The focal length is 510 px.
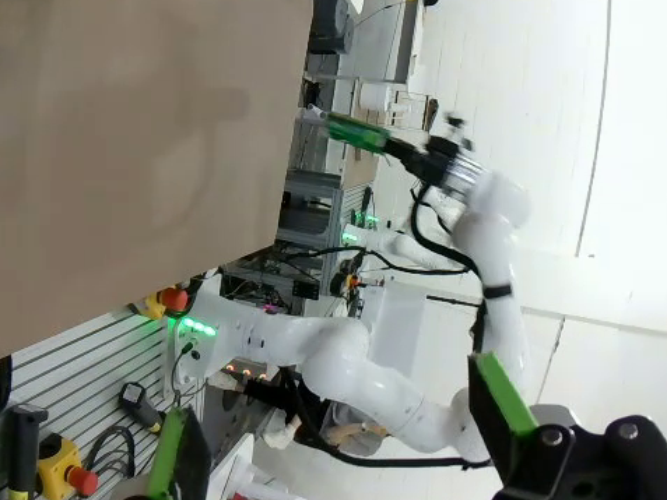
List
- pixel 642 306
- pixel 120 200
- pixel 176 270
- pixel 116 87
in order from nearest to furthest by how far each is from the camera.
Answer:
pixel 116 87
pixel 120 200
pixel 176 270
pixel 642 306

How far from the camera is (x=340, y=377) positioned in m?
0.944

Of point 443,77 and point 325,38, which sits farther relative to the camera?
point 443,77

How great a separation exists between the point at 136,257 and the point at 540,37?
4.336 m

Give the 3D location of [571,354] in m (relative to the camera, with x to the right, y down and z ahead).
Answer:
(2.145, 0.945, 4.166)

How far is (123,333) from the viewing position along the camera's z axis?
846 millimetres

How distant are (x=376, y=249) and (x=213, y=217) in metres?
2.080

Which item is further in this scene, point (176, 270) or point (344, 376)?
point (344, 376)

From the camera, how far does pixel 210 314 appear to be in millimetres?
1041

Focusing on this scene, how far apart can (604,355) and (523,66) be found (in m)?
2.662

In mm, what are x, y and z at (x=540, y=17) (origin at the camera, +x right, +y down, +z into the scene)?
(1859, -2037, 3906)

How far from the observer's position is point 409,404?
0.948 m

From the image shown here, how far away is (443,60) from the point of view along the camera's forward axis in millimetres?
4202

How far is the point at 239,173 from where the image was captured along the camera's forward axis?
0.916 m

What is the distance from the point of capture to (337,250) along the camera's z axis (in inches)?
108.40

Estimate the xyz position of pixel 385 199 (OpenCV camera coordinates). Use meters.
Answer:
(0.418, -0.409, 4.049)

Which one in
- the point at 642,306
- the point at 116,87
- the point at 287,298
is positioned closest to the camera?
the point at 116,87

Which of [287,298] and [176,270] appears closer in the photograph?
[176,270]

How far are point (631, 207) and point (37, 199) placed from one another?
4.533m

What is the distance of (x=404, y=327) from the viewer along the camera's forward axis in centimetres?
290.1

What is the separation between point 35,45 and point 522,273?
171.47 inches

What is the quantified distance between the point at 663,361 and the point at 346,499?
10.003ft

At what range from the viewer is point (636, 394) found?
3958mm
